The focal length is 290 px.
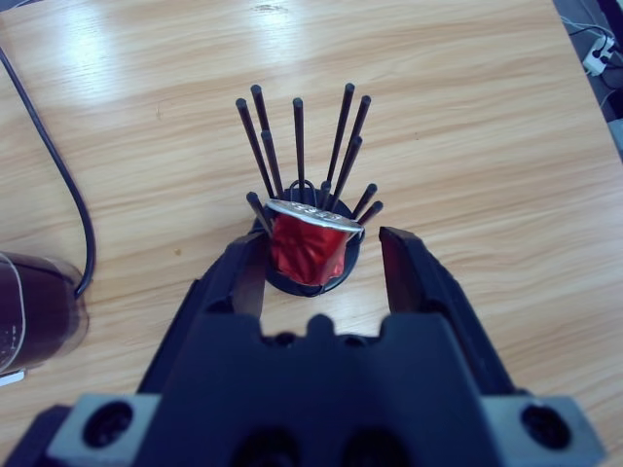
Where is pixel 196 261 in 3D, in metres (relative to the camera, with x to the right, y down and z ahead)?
(-0.123, 0.014, 0.289)

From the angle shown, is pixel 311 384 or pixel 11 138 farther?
pixel 11 138

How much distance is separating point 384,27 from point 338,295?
320 millimetres

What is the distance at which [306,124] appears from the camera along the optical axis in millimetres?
318

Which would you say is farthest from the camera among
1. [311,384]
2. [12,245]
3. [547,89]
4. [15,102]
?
[547,89]

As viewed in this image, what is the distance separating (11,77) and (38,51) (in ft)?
0.146

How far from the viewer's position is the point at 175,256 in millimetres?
288

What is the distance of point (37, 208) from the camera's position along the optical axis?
0.932 feet

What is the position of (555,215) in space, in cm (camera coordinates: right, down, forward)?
(26.6, -3.6, 32.3)

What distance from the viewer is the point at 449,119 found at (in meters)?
0.331

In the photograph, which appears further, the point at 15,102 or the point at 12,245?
the point at 15,102

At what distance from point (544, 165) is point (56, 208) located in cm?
52.9

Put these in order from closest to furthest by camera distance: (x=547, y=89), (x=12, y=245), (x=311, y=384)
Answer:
(x=311, y=384) < (x=12, y=245) < (x=547, y=89)

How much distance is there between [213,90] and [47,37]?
207 millimetres

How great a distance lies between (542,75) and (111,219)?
522mm

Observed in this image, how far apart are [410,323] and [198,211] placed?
279 mm

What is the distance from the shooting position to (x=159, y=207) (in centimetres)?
29.3

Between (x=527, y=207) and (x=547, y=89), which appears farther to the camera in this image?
(x=547, y=89)

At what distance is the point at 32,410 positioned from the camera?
0.843 feet

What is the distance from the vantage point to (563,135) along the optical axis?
0.339 metres

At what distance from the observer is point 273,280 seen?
28.6 cm

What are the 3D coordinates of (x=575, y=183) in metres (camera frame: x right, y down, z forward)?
(0.298, -0.074, 0.331)

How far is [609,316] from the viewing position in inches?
12.24
